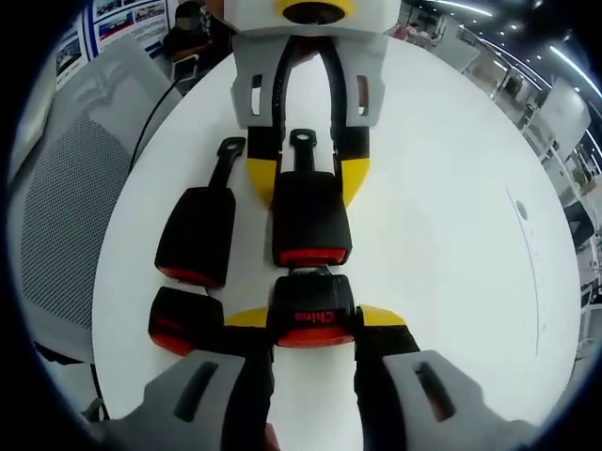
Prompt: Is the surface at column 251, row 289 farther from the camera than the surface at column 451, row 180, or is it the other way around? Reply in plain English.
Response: That's the surface at column 451, row 180.

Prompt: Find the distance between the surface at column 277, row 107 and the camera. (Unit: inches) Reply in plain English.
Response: It's about 4.2in away.

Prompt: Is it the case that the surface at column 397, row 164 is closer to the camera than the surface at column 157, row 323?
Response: no

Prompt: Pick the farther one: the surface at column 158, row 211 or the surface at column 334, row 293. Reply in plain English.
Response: The surface at column 158, row 211, by depth.

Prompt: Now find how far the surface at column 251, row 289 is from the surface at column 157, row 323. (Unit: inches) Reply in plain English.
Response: I get 2.9in.

